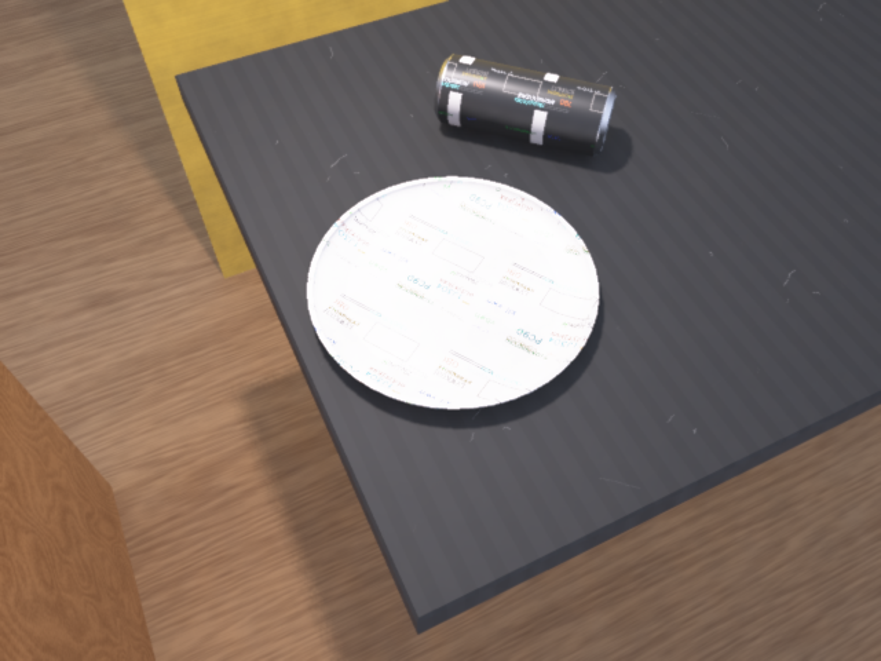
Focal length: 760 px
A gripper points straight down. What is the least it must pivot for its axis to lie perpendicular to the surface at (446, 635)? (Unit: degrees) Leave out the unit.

0

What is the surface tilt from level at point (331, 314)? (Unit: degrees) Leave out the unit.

21

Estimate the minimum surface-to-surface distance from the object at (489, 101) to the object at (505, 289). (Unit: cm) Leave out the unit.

5.1

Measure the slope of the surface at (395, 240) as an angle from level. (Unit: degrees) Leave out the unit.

0

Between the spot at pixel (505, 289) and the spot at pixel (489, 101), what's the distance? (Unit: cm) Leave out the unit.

15.5

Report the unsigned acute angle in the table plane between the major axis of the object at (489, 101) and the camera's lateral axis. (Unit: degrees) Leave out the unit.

18

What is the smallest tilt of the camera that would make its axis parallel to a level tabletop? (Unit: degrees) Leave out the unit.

56

